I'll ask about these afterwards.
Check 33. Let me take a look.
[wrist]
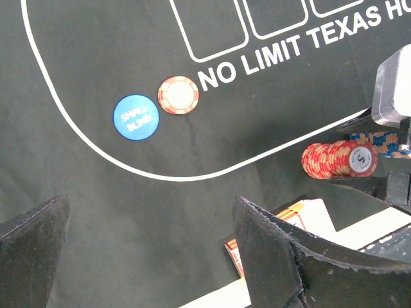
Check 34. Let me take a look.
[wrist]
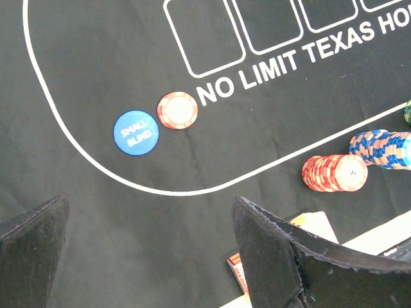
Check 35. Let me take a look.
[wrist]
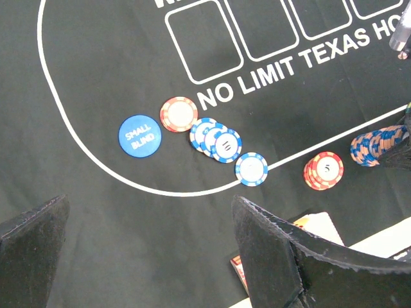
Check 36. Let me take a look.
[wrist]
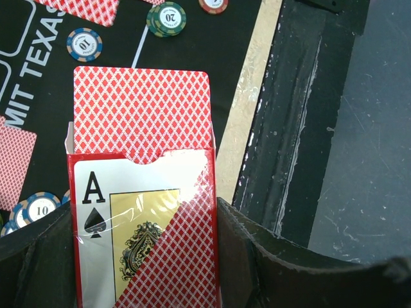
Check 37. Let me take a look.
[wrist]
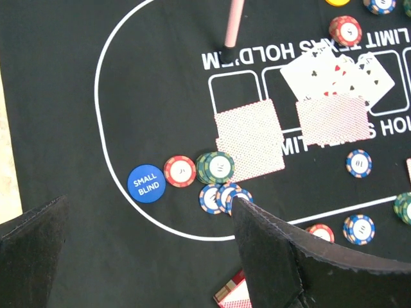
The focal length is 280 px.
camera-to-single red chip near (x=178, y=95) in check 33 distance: 29.5 cm.
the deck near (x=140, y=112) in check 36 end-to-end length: 6.1 cm.
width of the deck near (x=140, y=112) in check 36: 4.3 cm.
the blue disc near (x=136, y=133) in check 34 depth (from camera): 29.8 cm.
